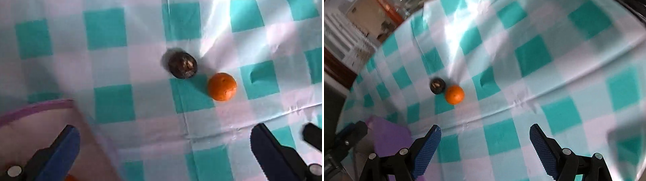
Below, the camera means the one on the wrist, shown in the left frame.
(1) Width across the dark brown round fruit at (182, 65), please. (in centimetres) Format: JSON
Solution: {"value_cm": 4.3}
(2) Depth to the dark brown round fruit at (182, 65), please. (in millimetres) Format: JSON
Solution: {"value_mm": 298}
